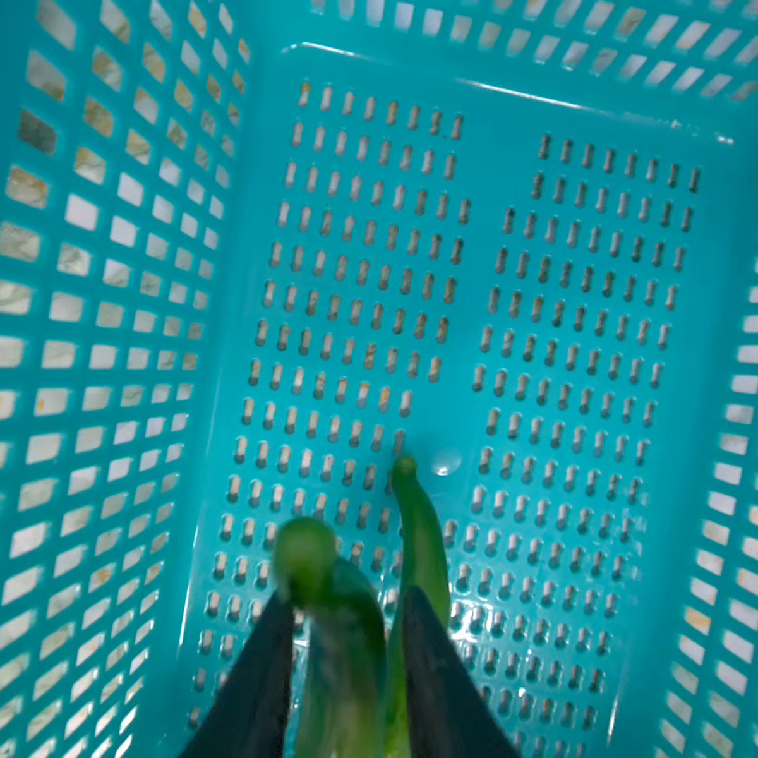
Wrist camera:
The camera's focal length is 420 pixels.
Question: Is the teal basket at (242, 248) left or right of the robot hand?
Answer: Left

Question: What forward distance along the tool axis separates the fingertips from the teal basket (centimeters)?
Answer: ~10.8 cm

Question: Per the end effector's camera, does it need to go up or down to point at the teal basket?
Answer: Up

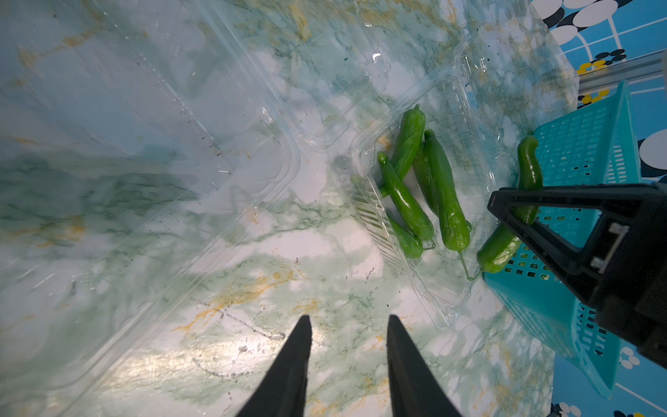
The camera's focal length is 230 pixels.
Question: Is the container at (441, 274) left or right of the robot hand?
Answer: Right

Question: What forward distance along the tool axis separates the fingertips from the teal basket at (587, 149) (centimeters)?
Answer: ~23.2 cm

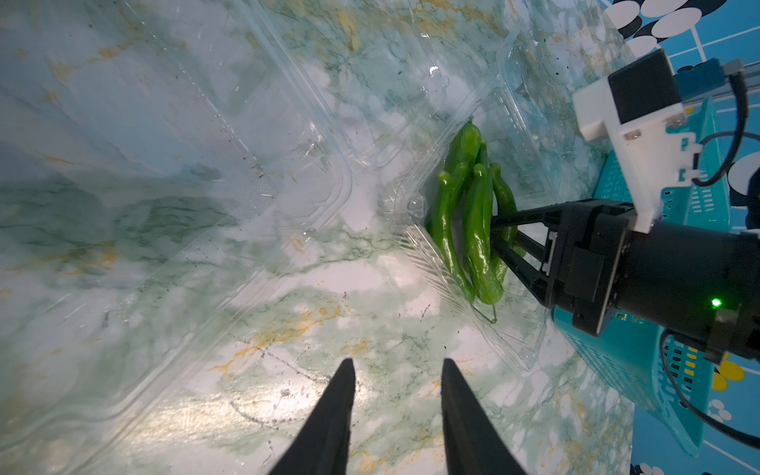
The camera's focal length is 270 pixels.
Question: Is the pepper at (489, 291) left or right of the robot hand?
Answer: Right

Question: What forward distance along the tool axis separates the fingertips from the teal basket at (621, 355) (centimeters)?
Answer: ~10.8 cm

